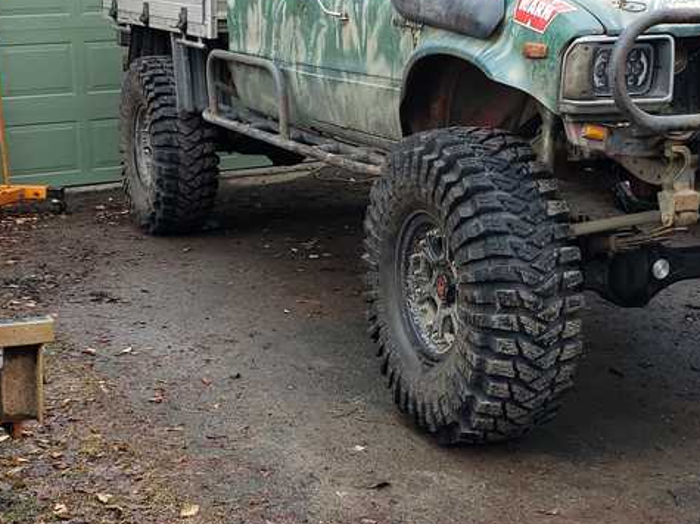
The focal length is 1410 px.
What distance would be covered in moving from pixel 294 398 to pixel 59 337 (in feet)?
4.75

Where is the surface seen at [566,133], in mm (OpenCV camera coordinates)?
(747, -445, 4853)

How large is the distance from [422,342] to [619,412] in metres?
0.95

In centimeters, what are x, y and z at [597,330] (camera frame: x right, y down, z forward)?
(122, 34, 692)

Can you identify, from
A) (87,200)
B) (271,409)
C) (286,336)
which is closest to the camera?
(271,409)

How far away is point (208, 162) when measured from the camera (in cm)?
843

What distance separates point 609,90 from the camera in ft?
15.3

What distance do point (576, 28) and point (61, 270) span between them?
4303 millimetres

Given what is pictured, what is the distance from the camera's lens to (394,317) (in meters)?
5.58

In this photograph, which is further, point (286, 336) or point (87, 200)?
point (87, 200)

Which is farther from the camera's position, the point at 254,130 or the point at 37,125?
the point at 37,125

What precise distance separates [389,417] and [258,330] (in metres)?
1.38

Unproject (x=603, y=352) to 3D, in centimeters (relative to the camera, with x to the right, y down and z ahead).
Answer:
(119, 42, 658)

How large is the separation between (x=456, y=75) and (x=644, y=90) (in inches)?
44.4

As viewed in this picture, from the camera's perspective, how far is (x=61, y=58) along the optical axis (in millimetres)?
10102

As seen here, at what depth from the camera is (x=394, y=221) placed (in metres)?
5.51

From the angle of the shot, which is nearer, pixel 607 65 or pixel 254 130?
pixel 607 65

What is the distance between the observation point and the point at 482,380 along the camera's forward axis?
16.2 feet

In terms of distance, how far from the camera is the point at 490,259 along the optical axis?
488cm

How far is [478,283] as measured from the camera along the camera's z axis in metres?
4.90

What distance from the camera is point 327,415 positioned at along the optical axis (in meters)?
5.67

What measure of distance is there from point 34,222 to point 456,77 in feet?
14.6

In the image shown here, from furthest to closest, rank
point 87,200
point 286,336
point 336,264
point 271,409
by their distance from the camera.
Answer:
point 87,200 > point 336,264 > point 286,336 > point 271,409
